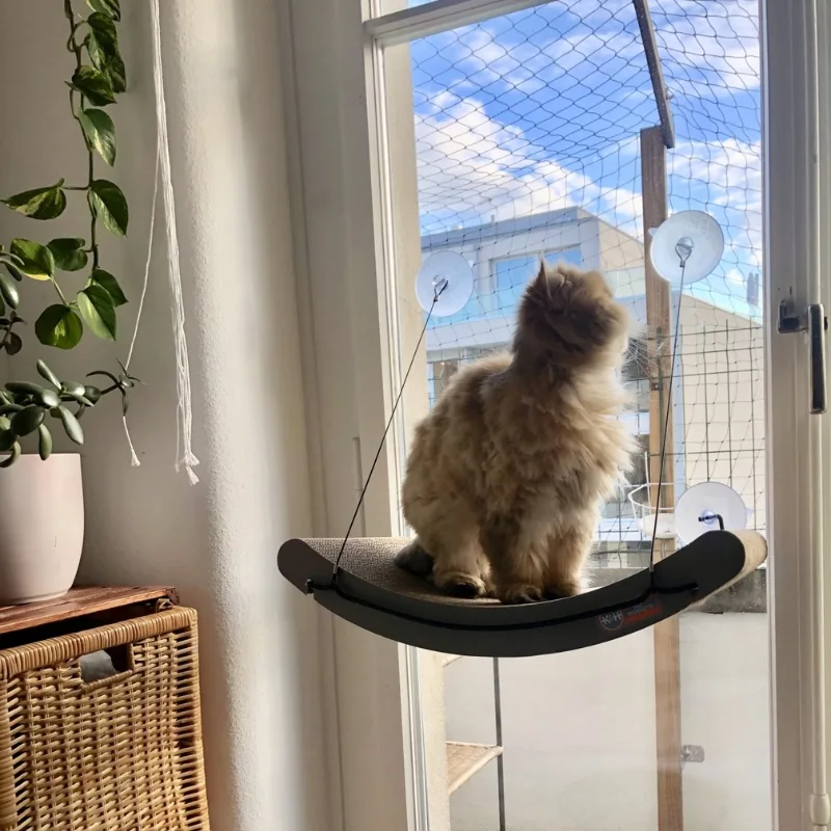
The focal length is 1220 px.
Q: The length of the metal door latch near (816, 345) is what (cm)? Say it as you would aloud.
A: Thirteen centimetres.
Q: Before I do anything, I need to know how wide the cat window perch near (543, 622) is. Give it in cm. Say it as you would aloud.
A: Fifty-four centimetres.
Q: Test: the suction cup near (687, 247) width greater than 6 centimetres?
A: Yes.
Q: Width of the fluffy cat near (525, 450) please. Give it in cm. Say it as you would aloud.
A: Twenty-one centimetres.
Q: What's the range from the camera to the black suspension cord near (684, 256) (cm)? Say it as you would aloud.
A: One hundred forty-two centimetres.
